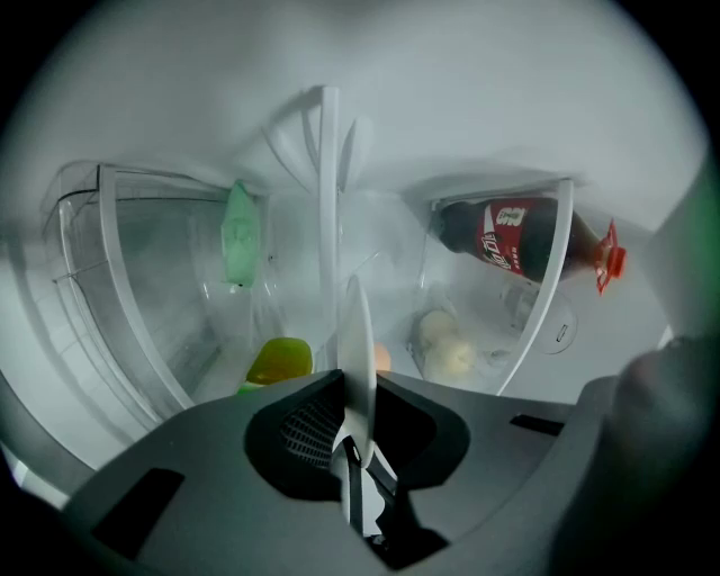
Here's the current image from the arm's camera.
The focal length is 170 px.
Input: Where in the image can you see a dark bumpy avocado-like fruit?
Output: Not found.
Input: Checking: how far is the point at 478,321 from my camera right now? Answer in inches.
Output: 13.2
